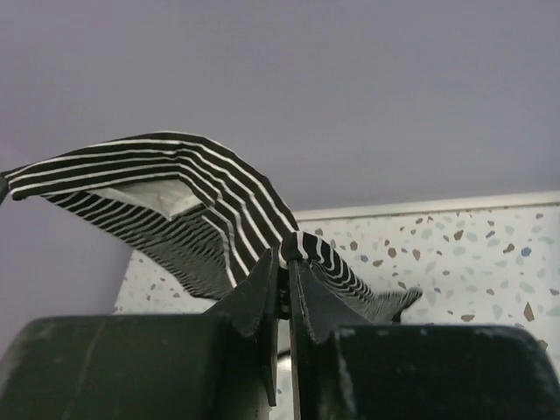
Operator: At what distance from the camera does point 533,247 appear? No need to be exact.
Robot: 52 centimeters
Operator: Using depth, how far is point 432,272 from point 533,247? No need to be exact.
Robot: 15 centimeters
Operator: Does point 432,272 or point 254,14 sit farther from the camera?
Robot: point 432,272
Operator: If you measured straight from point 463,277 to point 15,87 with a ruler, what would you get? No need to be exact.
Robot: 75 centimeters
Operator: What is the distance between the camera and point 463,277? No need to be exact.
Robot: 54 centimeters
